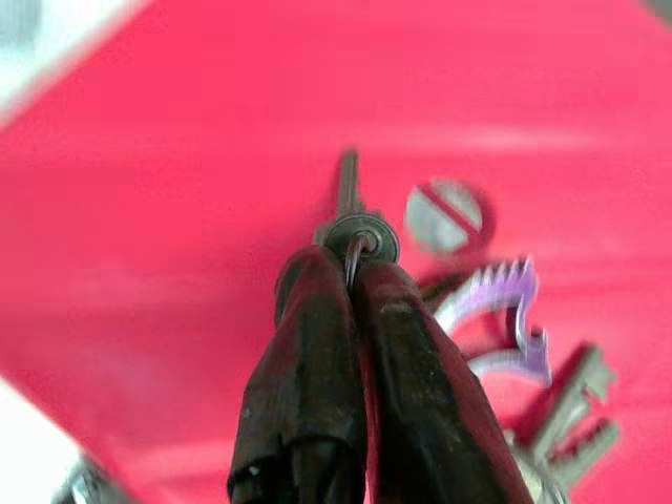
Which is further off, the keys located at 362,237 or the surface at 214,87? the surface at 214,87
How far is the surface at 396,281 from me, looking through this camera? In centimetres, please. 8 cm
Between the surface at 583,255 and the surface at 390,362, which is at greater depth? the surface at 583,255
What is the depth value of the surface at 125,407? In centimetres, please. 13 cm
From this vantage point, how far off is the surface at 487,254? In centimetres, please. 14 cm
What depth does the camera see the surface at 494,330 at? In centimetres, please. 14 cm
